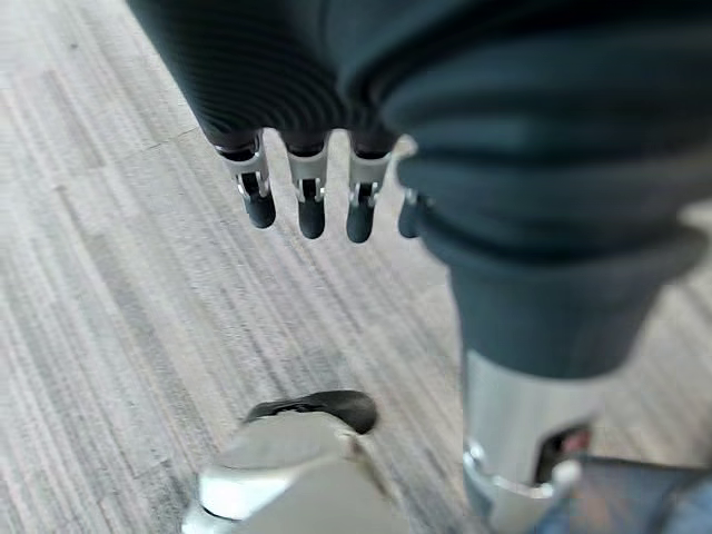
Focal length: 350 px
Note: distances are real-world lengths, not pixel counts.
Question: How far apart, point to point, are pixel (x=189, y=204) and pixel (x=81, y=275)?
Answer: 0.186 metres

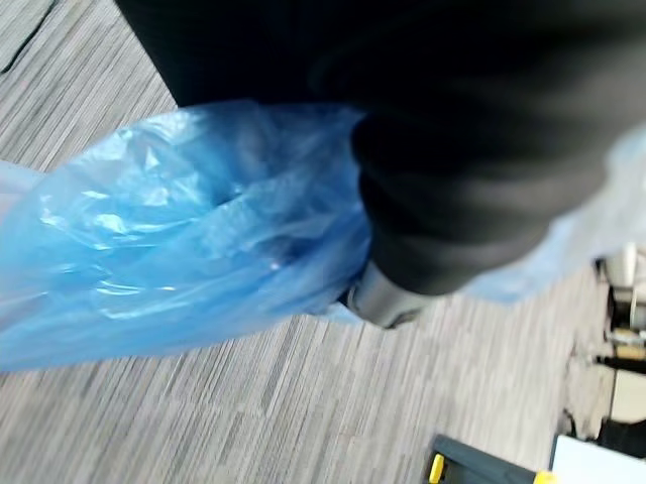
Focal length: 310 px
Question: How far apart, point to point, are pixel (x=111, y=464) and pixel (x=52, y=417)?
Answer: 0.135 metres

